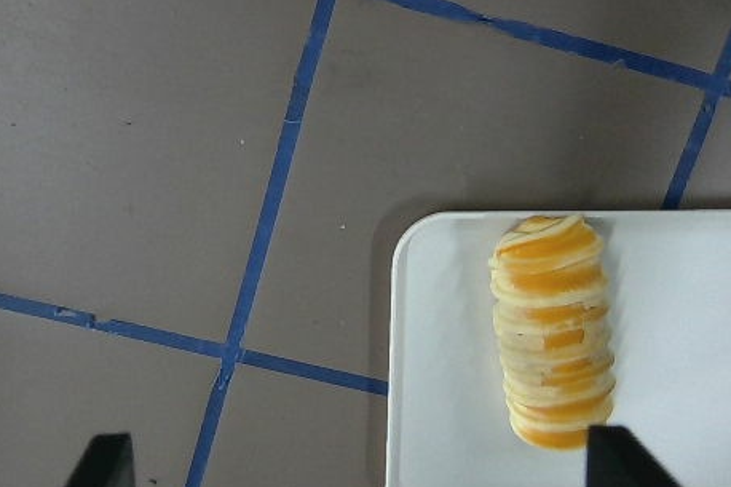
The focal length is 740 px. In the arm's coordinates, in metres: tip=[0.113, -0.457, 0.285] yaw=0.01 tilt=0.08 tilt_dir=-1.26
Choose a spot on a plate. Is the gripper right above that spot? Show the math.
Plate: at (706, 285)
Going straight down, the gripper lands at: (309, 186)
Offset right in the image ≈ 0.245 m
Offset up in the image ≈ -0.070 m
Image right, in the arm's axes = (cos(yaw), sin(yaw)) = (cos(0.01), sin(0.01)) = (1.000, 0.010)
Image up, in the arm's axes = (-sin(yaw), cos(yaw)) = (-0.010, 1.000)
Move = offset right × image right + offset up × image up = 0.245 × (1.000, 0.010) + (-0.070) × (-0.010, 1.000) = (0.246, -0.068) m
Target = tip + move = (0.113, -0.457) + (0.246, -0.068) = (0.359, -0.525) m
Length of the move = √(0.246² + (-0.068)²) = 0.255 m
Lined up (within 0.02 m)? 0.255 ≥ 0.02, so no
